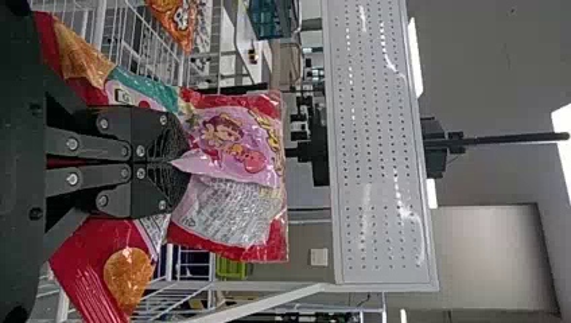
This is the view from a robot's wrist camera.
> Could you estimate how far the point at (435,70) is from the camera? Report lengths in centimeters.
Its depth is about 269.8 centimeters.
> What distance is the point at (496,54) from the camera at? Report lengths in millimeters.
Around 2442 millimeters.
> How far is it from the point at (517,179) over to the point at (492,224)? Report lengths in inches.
Close to 18.8 inches.
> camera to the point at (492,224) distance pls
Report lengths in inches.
It's about 81.0 inches away.
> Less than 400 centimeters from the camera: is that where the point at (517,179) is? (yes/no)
yes
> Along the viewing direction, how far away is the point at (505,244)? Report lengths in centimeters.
Close to 201.8 centimeters.
